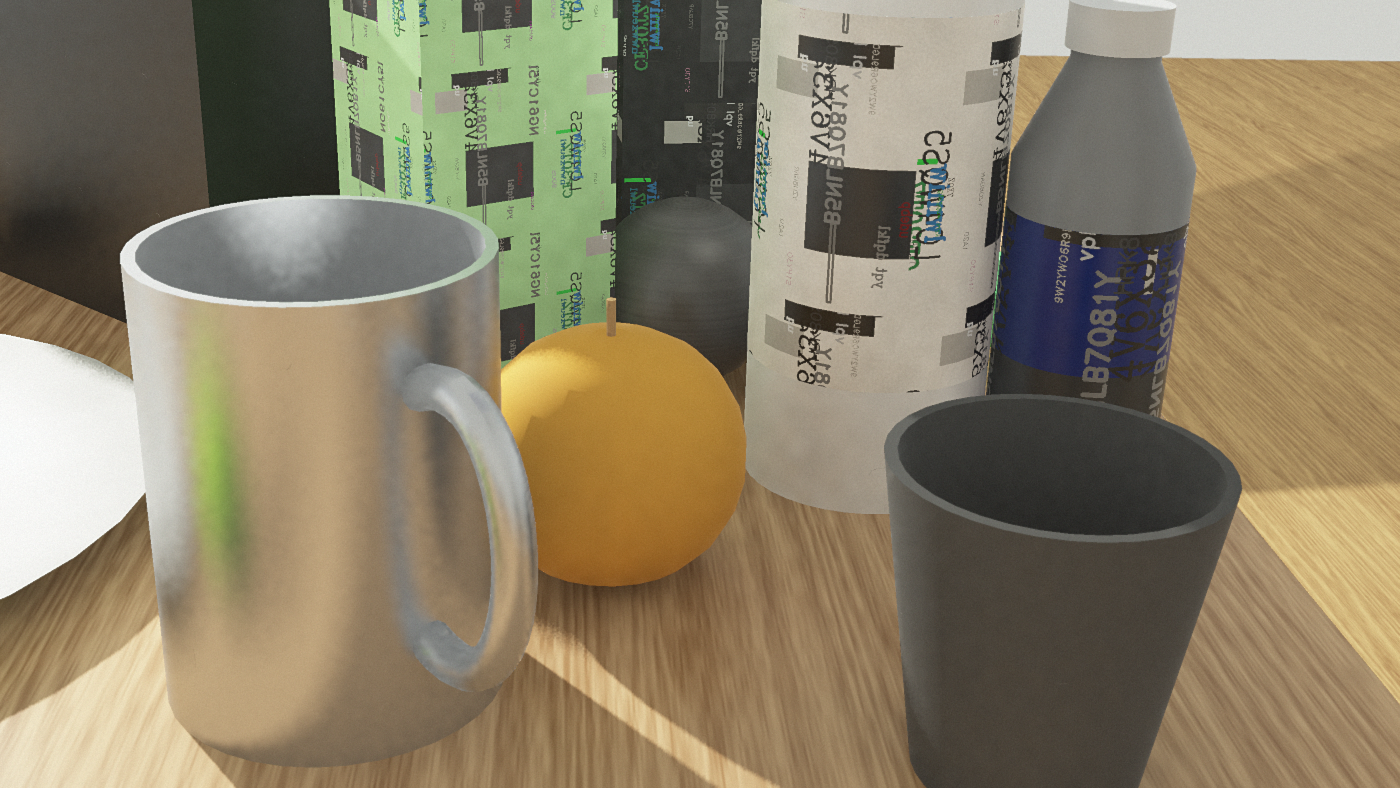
Of the cup near x=1040, y=608 and the bottle near x=1097, y=219, the camera is farther from the bottle.
The z-distance from the camera to the mug near x=328, y=474 is 35.3 centimetres.
The ball near x=687, y=275 lies at roughly 56.0 centimetres from the camera.
